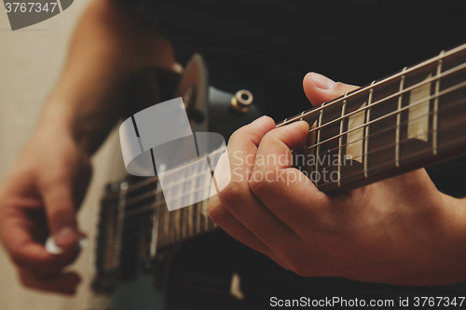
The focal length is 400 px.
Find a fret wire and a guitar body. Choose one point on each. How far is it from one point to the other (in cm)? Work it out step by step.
Fret wire: pixel (436, 106), depth: about 17.7 cm
Guitar body: pixel (174, 258), depth: about 34.7 cm
Difference across the image: about 17.9 cm
Depth difference = 34.7 - 17.7 = 17.0 cm
Distance = sqrt(difference across the image^2 + depth difference^2) = sqrt(17.9^2 + 17.0^2) = 24.7 cm
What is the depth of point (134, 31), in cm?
43.3
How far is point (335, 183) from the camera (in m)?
0.202
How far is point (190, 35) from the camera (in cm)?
40.0
